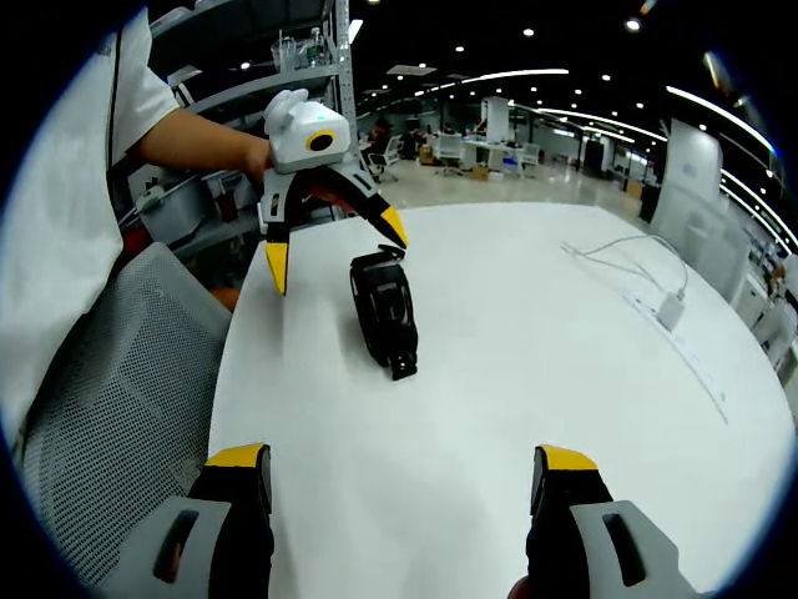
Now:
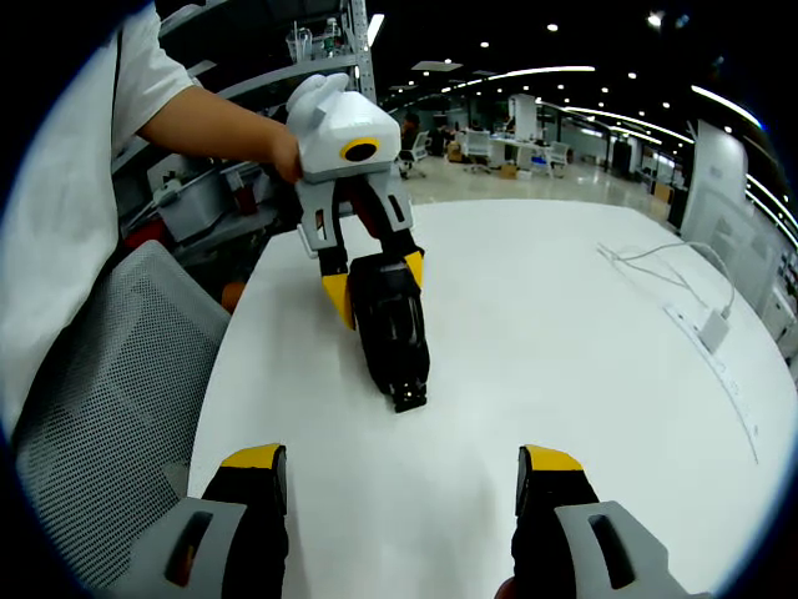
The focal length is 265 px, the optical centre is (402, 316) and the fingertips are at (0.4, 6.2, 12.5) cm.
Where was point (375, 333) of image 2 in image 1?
[374, 315]
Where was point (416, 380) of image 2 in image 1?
[408, 353]
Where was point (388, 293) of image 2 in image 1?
[385, 283]
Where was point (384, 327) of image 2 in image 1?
[383, 309]
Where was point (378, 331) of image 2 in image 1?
[377, 313]
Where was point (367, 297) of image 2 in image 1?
[367, 287]
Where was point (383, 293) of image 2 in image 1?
[381, 283]
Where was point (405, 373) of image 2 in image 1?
[399, 347]
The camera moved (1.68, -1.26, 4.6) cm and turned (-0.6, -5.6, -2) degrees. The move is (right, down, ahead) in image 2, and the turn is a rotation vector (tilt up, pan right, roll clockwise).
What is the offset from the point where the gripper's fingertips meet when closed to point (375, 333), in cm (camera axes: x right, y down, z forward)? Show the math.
Match in image 1: (374, 315)
Lens distortion: small
Corrected for the turn = (374, 315) rotated by (0.6, 5.6, 2) degrees = (400, 312)
Parallax in x = 400 - 375 = 25 px
Pixels from centre = 400 - 402 = -2 px
Depth = (focal length * move right - pixels from centre * move ahead) / parallax = (265 * 1.68 - (-2) * 4.6) / 25 = (445.2 - (-9.2)) / 25 = 454.4 / 25 = 18.2 cm
Right of the camera = (x - centre x) * depth / focal length = (375 - 402) * 18.2 / 265 = -1.9 cm
Down from the camera = (y - centre y) * depth / focal length = (333 - 316) * 18.2 / 265 = 1.2 cm
From the fingertips = (right, down, depth) - fingertips = (-1.9, 1.2, 18.2) - (0.4, 6.2, 12.5) = (-2.3, -5.0, 5.7) cm
Would the fingertips close on that exact spot? no
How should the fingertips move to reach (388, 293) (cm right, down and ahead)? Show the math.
Match in image 1: (385, 283)
Lens distortion: small
Corrected for the turn = (385, 283) rotated by (0.6, 5.6, 2) degrees = (412, 280)
Parallax in x = 412 - 388 = 24 px
Pixels from centre = 412 - 402 = 10 px
Depth = (focal length * move right - pixels from centre * move ahead) / parallax = (265 * 1.68 - 10 * 4.6) / 24 = (445.2 - 46) / 24 = 399.2 / 24 = 16.6 cm
Right of the camera = (x - centre x) * depth / focal length = (388 - 402) * 16.6 / 265 = -0.9 cm
Down from the camera = (y - centre y) * depth / focal length = (293 - 316) * 16.6 / 265 = -1.4 cm
From the fingertips = (right, down, depth) - fingertips = (-0.9, -1.4, 16.6) - (0.4, 6.2, 12.5) = (-1.3, -7.6, 4.1) cm
Would the fingertips close on that exact spot? no
